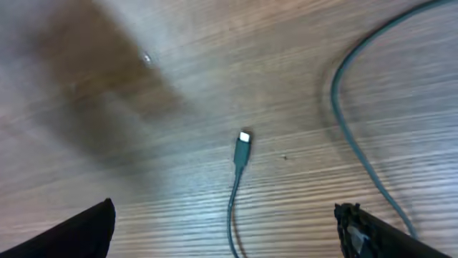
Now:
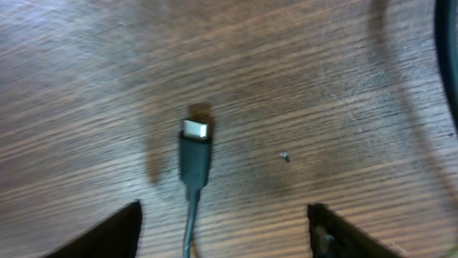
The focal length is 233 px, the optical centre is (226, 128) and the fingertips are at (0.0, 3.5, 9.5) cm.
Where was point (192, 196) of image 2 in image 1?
[237, 172]
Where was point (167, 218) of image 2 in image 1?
[222, 187]
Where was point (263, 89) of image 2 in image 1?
[274, 123]
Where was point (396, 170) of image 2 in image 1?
[343, 172]
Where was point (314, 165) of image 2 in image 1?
[299, 163]
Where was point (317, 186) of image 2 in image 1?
[301, 177]
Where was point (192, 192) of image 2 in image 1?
[238, 170]
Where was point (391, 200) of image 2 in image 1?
[346, 191]
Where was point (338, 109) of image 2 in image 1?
[307, 135]
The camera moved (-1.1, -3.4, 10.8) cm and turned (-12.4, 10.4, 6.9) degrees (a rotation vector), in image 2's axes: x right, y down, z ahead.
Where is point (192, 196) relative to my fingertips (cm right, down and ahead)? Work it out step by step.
Match in image 1: (237, 172)
Lens distortion: small
Without the rotation = (237, 172) rotated by (12.4, -10.4, -6.9) degrees = (197, 122)
Disparity in y = 122 - 196 = -74 px
Pixels from centre = 122 - 128 = -6 px
Depth = (focal length * move down - pixels from centre * move ahead) / disparity = (233 * (-3.4) - (-6) * 10.8) / (-74) = (-792.2 - (-64.8)) / (-74) = -727.4 / (-74) = 9.8 cm
Right of the camera = (x - centre x) * depth / focal length = (192 - 226) * 9.8 / 233 = -1.4 cm
Down from the camera = (y - centre y) * depth / focal length = (196 - 128) * 9.8 / 233 = 2.9 cm
Offset = (right, down, depth) - fingertips = (-1.4, 2.9, 9.8) - (0.0, 3.5, 9.5) = (-1.4, -0.6, 0.3) cm
Would closing now pinch that exact spot? maybe
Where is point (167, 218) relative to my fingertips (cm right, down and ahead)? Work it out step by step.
Match in image 1: (222, 187)
Lens distortion: small
Without the rotation = (222, 187) rotated by (12.4, -10.4, -6.9) degrees = (184, 138)
Disparity in y = 138 - 218 = -80 px
Pixels from centre = 138 - 128 = 10 px
Depth = (focal length * move down - pixels from centre * move ahead) / disparity = (233 * (-3.4) - 10 * 10.8) / (-80) = (-792.2 - 108) / (-80) = -900.2 / (-80) = 11.3 cm
Right of the camera = (x - centre x) * depth / focal length = (167 - 226) * 11.3 / 233 = -2.9 cm
Down from the camera = (y - centre y) * depth / focal length = (218 - 128) * 11.3 / 233 = 4.4 cm
Offset = (right, down, depth) - fingertips = (-2.9, 4.4, 11.3) - (0.0, 3.5, 9.5) = (-2.9, 0.9, 1.8) cm
Would closing now pinch that exact spot? maybe
